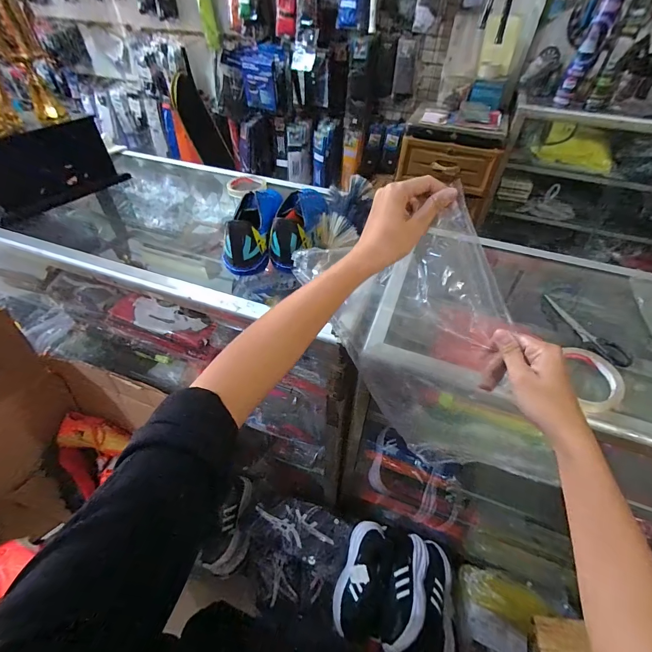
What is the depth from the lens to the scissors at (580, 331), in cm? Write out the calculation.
Opposite edges: (542, 298), (632, 362)
True span across the view ≈ 17.2 cm
Apparent span = √((632 - 542)² + (362 - 298)²) = 110 px
Focal length ≈ 330 px
Distance = focal length · true span / apparent span = 330 · 17.2 / 110 = 51.6 cm
